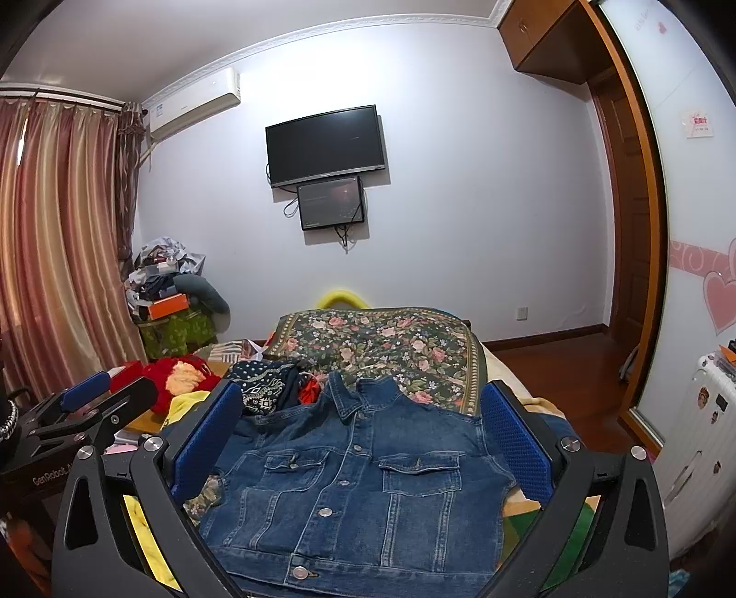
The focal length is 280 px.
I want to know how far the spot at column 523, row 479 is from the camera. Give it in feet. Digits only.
0.2
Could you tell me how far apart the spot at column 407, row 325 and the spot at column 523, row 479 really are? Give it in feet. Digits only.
3.0
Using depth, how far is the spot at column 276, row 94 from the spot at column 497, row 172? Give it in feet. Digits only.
5.1
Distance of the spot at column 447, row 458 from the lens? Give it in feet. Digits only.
1.3
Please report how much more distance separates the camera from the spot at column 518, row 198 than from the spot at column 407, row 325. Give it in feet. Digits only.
1.8
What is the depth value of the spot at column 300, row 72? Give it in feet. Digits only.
4.7
